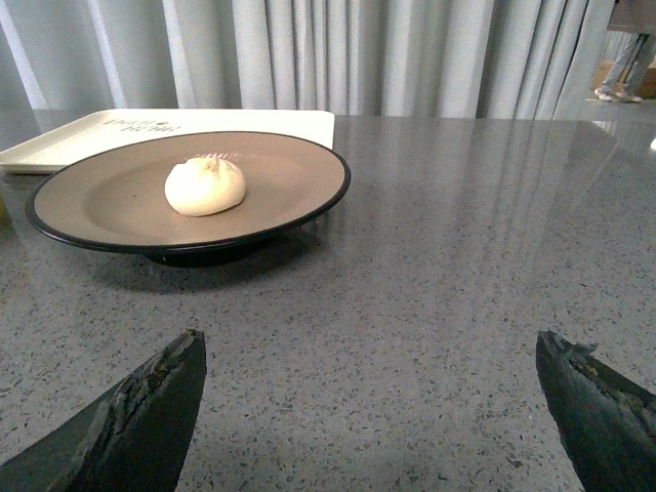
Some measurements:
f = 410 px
Camera distance of the spot at (207,15) (centimeters)? Leave out the unit.
64.4

Camera distance of the spot at (48,262) (centimeters)? Leave out the unit.
27.8

Camera distance of the spot at (495,194) (centimeters)? Leave out the unit.
40.0

